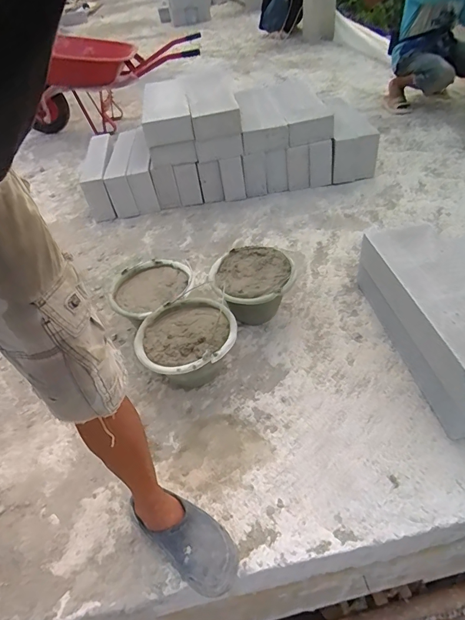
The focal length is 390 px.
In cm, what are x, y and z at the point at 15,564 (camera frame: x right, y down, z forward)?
(-45.3, 53.0, 82.2)

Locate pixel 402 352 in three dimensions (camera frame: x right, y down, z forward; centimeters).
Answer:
(45.7, 11.3, 106.3)

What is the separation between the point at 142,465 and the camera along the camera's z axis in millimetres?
699

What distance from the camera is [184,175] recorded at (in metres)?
1.712

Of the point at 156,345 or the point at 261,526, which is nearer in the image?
the point at 261,526

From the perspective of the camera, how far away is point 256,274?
46.25 inches

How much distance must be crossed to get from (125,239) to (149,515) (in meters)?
1.174

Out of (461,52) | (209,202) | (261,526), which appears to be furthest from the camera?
(461,52)

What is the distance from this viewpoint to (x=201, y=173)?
1.708 metres

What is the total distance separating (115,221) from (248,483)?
1.292m

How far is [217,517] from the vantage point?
0.850 metres

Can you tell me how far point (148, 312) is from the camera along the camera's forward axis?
1093mm

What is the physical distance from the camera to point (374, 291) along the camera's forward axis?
1167 mm

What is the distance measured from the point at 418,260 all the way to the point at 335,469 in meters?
0.590

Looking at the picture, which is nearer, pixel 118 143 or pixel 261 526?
pixel 261 526

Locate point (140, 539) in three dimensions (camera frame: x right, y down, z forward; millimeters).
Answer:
(-193, 484, 832)

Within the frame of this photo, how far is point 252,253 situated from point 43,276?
808 millimetres

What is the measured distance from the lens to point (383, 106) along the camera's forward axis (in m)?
2.289

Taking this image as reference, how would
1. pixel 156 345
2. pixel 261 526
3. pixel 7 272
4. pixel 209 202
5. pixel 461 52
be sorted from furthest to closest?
pixel 461 52 → pixel 209 202 → pixel 156 345 → pixel 261 526 → pixel 7 272

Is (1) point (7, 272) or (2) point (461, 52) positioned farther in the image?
(2) point (461, 52)

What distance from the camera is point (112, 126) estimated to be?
100.80 inches

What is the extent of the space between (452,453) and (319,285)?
63.4 cm

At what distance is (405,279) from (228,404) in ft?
1.841
